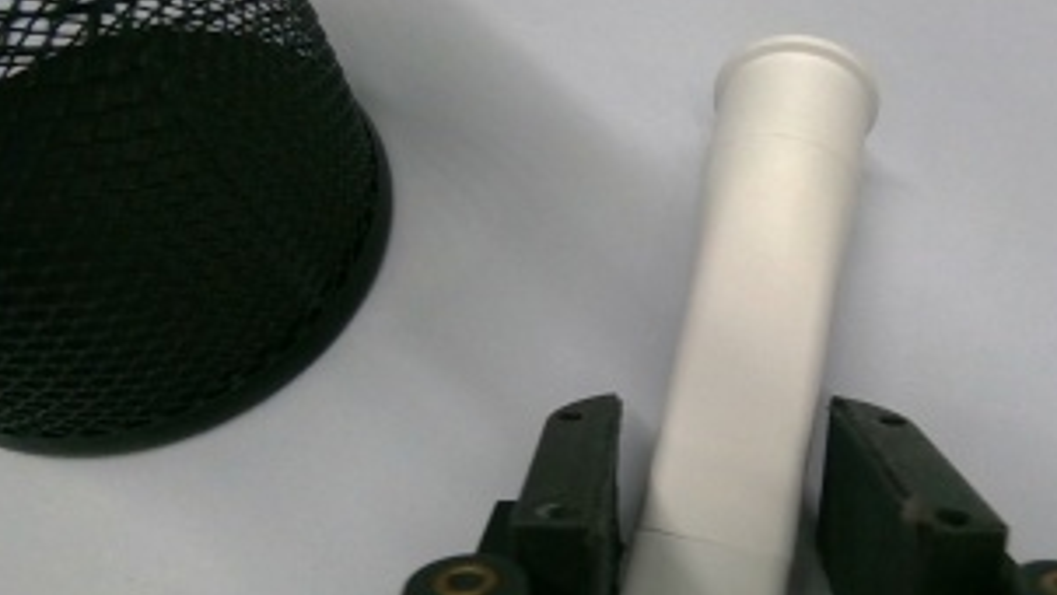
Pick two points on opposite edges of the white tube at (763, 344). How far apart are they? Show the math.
Real span ~ 1.6 cm
Edges: (682, 329), (820, 355)
Span in the image = sqrt((820 - 682)**2 + (355 - 329)**2) = 140 px
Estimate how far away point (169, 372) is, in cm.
10.5
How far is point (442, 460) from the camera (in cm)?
11.5
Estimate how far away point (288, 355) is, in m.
0.12
